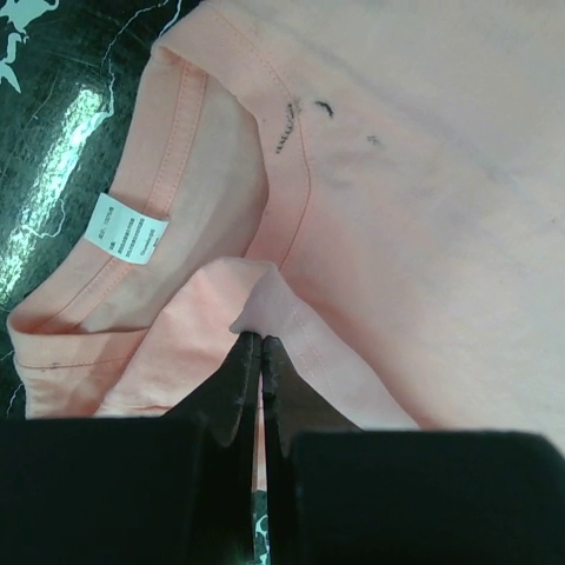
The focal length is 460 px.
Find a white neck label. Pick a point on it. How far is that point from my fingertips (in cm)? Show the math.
Where the fingertips would meet: pixel (263, 346), depth ≈ 14.9 cm
White neck label: pixel (126, 233), depth ≈ 20.0 cm
Ahead = object depth - fingertip depth = 20.0 - 14.9 = 5.1 cm
Right of the fingertips ≈ -6.0 cm
Down from the fingertips ≈ -4.3 cm
Total distance = √(ahead² + right² + down²) = √(5.1² + (-6.0)² + (-4.3)²) = 9.0 cm
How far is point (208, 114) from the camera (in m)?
0.193
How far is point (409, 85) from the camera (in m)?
0.206
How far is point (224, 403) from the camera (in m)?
0.088
